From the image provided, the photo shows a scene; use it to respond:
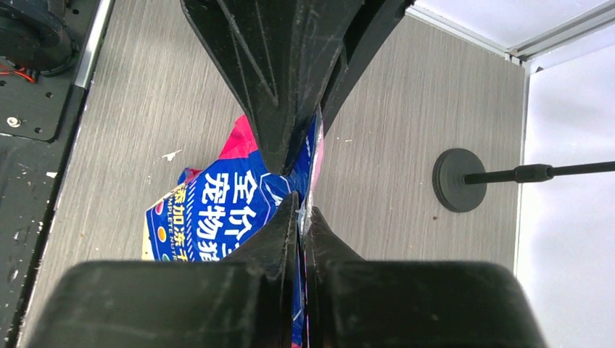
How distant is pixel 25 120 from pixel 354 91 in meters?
0.406

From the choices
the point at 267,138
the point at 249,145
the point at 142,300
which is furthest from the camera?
the point at 249,145

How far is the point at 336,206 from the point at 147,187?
248mm

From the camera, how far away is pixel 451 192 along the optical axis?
1.688 ft

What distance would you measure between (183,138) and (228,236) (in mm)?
255

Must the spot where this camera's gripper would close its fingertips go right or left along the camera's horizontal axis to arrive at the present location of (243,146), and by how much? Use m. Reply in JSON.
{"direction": "left", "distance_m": 0.035}

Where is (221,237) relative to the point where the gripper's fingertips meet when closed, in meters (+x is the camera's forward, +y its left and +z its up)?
(0.028, 0.047, -0.019)

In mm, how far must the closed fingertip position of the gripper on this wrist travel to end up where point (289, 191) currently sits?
12

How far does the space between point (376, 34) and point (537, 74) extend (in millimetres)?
717

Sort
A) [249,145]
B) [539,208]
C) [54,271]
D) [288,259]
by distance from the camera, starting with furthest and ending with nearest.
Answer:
[539,208] → [54,271] → [249,145] → [288,259]

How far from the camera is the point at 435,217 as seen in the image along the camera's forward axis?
517mm

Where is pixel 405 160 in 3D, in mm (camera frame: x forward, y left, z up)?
(505, -156, 23)

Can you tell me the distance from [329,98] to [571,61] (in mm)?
698

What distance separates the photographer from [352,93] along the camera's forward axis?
48.1 cm

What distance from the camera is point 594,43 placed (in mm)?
552

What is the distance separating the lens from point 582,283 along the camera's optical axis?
0.494 metres

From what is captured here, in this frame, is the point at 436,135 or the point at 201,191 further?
the point at 436,135

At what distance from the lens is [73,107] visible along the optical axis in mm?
349

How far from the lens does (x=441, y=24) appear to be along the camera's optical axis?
22.13 inches

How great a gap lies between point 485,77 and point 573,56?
166 millimetres

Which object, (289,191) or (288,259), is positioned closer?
(288,259)

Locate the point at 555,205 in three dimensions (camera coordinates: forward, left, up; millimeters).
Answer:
(552, -439, -54)

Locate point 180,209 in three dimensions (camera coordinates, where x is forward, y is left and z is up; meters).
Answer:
(0.203, 0.083, -0.023)

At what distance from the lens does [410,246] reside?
494mm

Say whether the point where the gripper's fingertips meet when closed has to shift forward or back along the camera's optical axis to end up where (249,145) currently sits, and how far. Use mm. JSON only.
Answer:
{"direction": "forward", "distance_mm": 30}

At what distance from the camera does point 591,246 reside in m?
0.492

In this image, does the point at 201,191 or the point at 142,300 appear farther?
the point at 201,191
